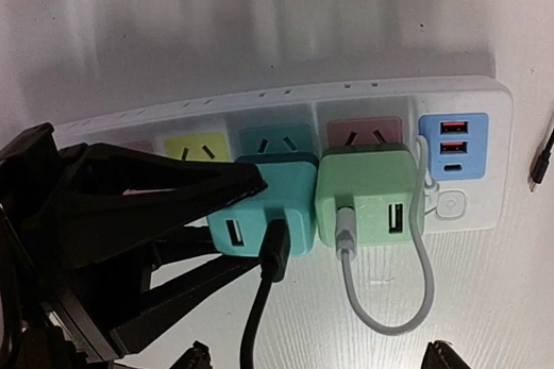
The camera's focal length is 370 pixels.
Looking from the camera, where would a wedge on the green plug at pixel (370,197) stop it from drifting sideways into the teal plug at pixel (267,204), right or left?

left

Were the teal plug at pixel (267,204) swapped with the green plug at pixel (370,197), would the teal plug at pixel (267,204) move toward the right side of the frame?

yes

